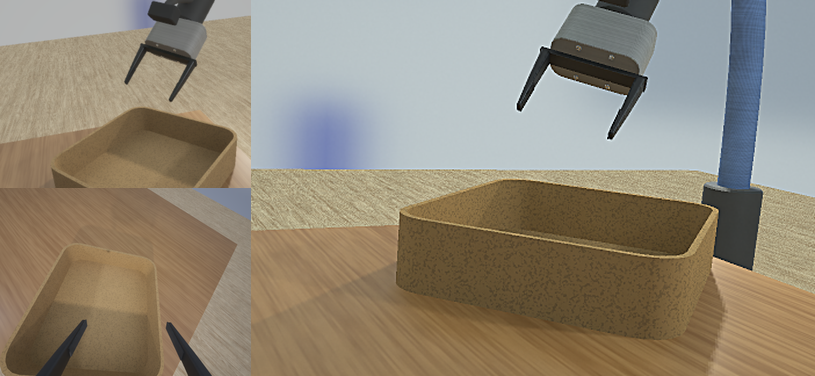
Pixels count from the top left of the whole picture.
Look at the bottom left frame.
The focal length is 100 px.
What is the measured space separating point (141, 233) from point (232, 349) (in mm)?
1280

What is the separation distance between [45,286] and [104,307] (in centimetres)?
12.1

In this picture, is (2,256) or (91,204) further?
(91,204)

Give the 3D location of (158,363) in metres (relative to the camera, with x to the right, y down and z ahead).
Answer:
(0.053, 0.131, 0.164)

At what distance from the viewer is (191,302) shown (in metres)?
0.29

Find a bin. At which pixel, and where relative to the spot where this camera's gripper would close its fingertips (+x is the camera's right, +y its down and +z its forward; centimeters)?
(107, 309), offset (-4.3, 1.7, 12.4)

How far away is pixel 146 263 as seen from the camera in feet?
0.91

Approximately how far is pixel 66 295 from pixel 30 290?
77mm

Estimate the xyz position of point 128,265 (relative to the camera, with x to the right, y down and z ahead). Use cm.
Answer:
(0.9, -4.8, 29.5)

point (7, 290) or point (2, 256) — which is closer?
point (7, 290)

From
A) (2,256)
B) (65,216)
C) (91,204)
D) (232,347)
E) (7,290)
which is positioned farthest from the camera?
(232,347)

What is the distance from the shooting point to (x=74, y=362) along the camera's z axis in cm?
17.9

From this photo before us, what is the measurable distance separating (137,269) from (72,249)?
180mm

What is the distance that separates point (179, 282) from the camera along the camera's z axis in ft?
1.06

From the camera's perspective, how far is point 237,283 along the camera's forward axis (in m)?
1.36

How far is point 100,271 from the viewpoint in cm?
28.2

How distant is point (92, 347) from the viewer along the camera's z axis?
7.68 inches

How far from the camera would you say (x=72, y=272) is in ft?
0.87
